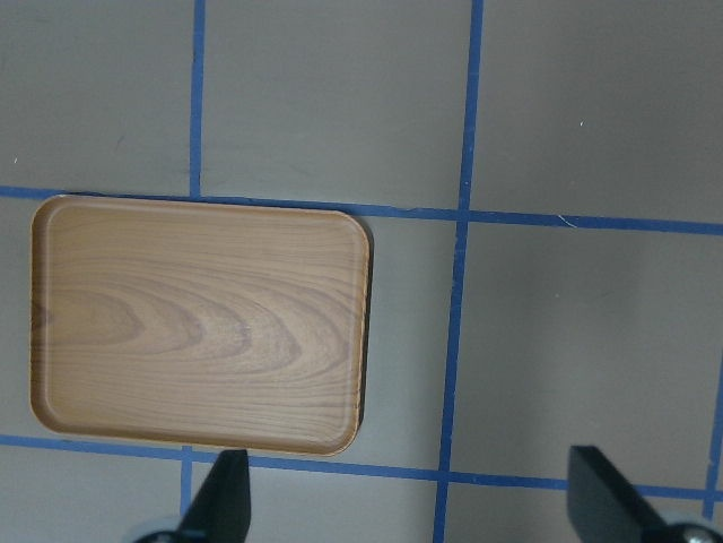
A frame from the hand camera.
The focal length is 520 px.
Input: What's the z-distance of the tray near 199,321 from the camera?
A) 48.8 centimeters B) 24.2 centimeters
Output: A
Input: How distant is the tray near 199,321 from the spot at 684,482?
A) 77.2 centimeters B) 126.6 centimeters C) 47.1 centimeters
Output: C
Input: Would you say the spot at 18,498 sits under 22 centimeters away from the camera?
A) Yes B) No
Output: B
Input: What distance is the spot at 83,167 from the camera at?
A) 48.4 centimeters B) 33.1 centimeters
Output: A
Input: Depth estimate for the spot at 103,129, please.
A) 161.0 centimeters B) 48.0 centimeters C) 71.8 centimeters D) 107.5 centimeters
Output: B
